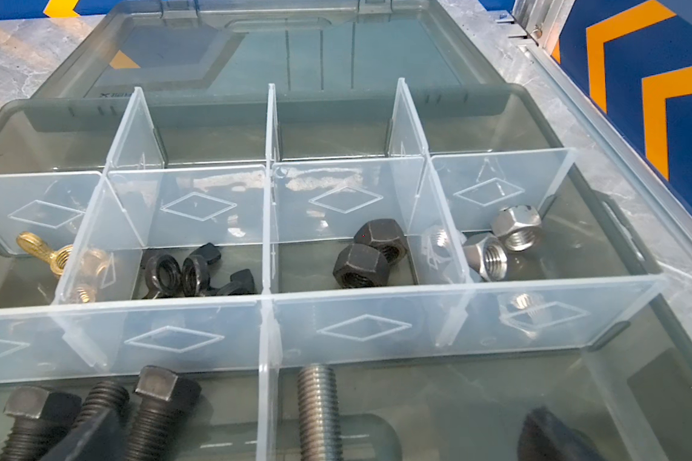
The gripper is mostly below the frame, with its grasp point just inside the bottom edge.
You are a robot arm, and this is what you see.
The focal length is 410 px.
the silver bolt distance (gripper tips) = 64 mm
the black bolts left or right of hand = left
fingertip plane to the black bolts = 37 mm
